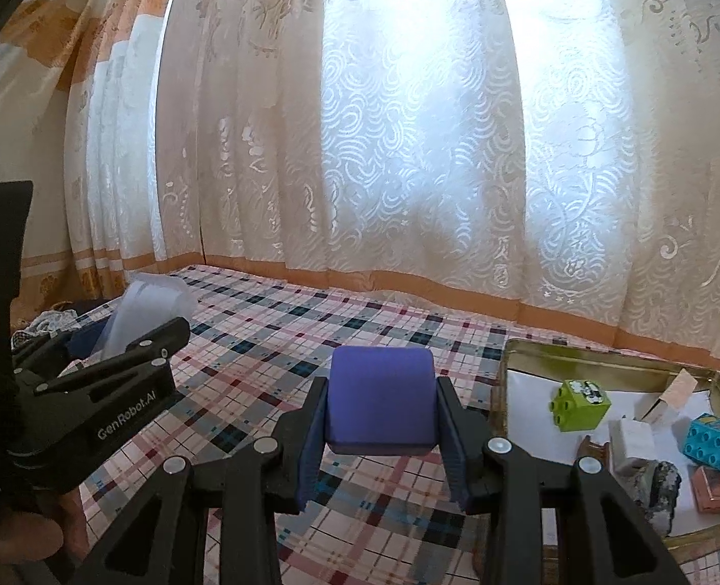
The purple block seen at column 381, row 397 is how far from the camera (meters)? 0.104 m.
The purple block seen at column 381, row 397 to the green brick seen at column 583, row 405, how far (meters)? 0.185 m.
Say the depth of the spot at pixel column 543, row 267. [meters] 0.342 m.
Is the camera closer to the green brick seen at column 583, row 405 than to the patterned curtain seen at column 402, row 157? Yes.
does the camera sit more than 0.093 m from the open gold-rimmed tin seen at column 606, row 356 Yes.
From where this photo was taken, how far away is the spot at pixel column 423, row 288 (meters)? 0.435 m.
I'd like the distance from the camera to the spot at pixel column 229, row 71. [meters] 0.414 m.
